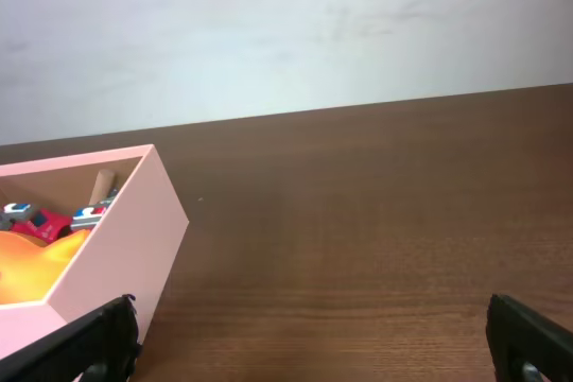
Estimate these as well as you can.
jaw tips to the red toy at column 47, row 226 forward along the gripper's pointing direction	0.210 meters
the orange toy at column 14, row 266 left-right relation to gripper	Left
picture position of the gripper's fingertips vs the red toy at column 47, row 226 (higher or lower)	Lower
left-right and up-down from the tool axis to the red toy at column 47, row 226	0.247 meters left, then 0.097 meters down
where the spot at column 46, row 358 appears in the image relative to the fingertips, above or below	Below
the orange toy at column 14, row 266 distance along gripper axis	0.134 meters
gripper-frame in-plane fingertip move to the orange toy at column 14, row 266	0.216 meters left, then 0.087 meters down
